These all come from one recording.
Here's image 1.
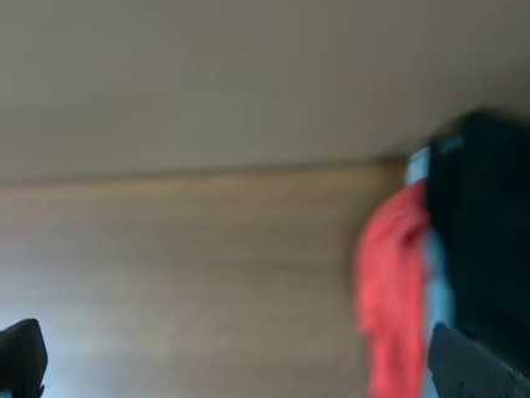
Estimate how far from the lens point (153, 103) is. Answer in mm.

323

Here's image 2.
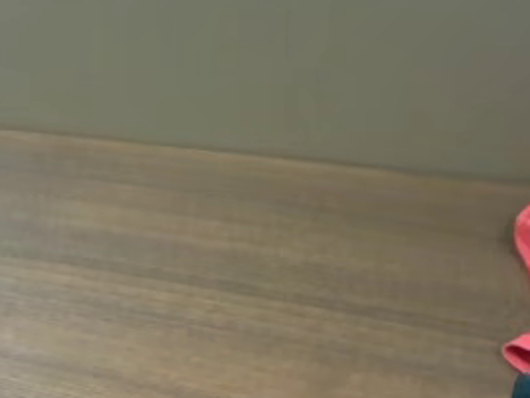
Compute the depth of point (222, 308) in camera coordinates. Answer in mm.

427

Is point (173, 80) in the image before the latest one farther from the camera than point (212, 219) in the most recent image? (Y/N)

N

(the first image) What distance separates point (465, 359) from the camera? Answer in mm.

84

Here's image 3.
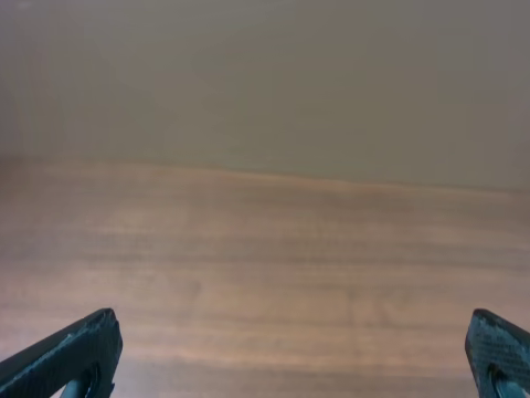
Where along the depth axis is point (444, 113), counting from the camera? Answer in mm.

562

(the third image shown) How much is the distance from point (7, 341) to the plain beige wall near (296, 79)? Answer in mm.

468

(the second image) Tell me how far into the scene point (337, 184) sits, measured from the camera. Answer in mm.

593

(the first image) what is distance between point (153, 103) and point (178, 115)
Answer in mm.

24

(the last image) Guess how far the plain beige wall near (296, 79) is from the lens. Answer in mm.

552

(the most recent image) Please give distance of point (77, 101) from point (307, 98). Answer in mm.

368

